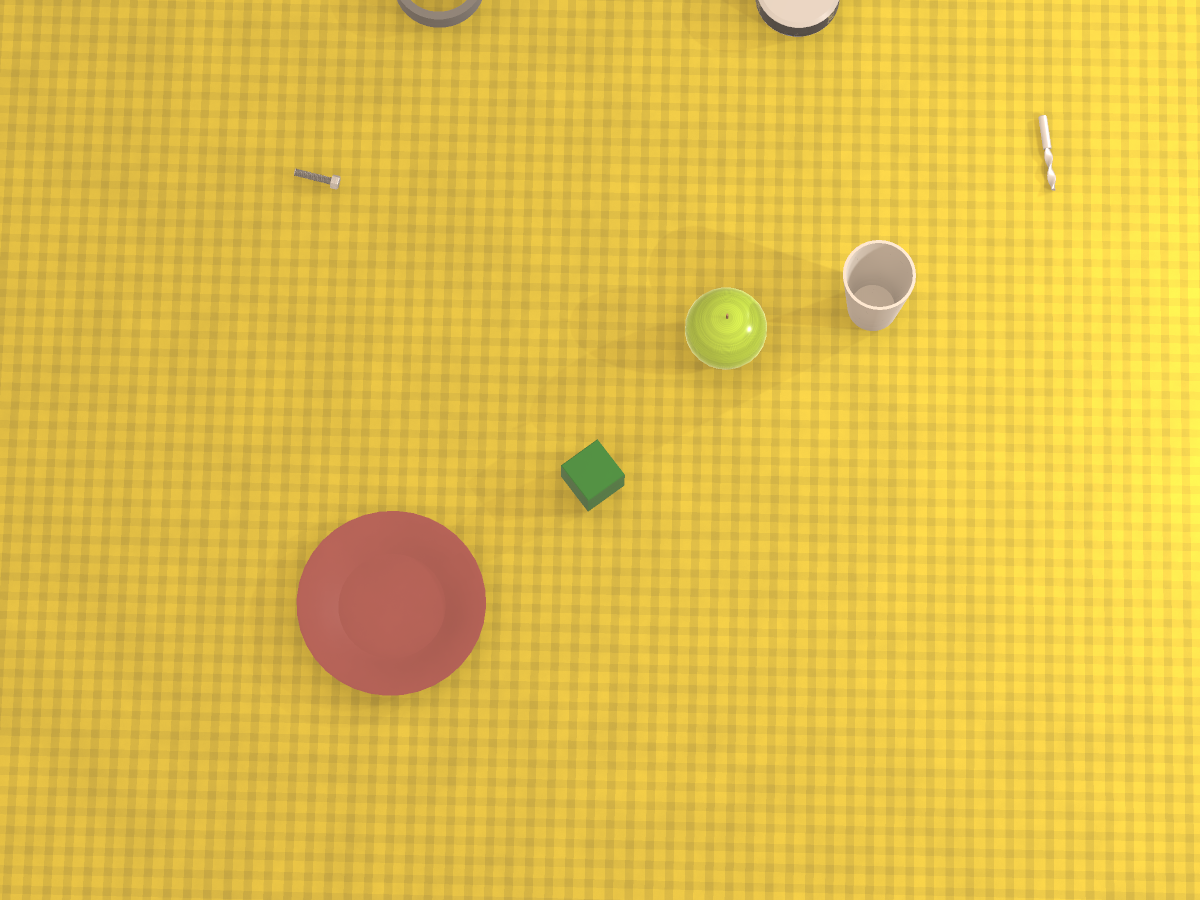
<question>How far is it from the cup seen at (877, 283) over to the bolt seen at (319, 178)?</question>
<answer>0.56 m</answer>
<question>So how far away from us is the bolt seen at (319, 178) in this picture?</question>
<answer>4.51 m</answer>
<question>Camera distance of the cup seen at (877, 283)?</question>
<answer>4.49 m</answer>
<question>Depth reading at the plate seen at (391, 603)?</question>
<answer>4.41 m</answer>
